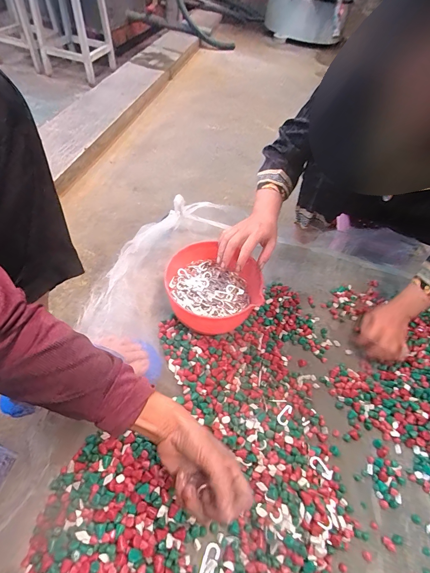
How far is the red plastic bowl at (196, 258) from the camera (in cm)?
60.6
